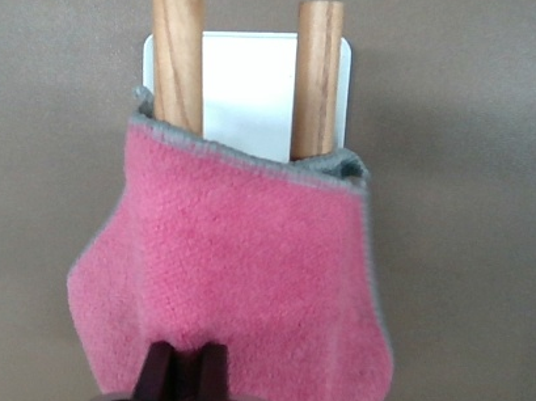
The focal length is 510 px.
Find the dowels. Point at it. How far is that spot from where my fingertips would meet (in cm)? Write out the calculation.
Where the fingertips would meet: at (188, 392), depth ~ 16.4 cm
Dowels: at (178, 38), depth ~ 14.2 cm
Forward = object depth - fingertip depth = 14.2 - 16.4 = -2.2 cm
Right of the fingertips ~ -0.1 cm
Down from the fingertips ~ -10.8 cm
Straight-line distance = sqrt(forward**2 + right**2 + down**2) = sqrt((-2.2)**2 + (-0.1)**2 + (-10.8)**2) = 11.0 cm
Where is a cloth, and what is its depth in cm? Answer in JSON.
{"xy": [243, 261], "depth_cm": 15.7}
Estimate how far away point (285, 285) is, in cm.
16.2
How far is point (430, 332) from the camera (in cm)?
29.4
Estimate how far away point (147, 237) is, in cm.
15.5
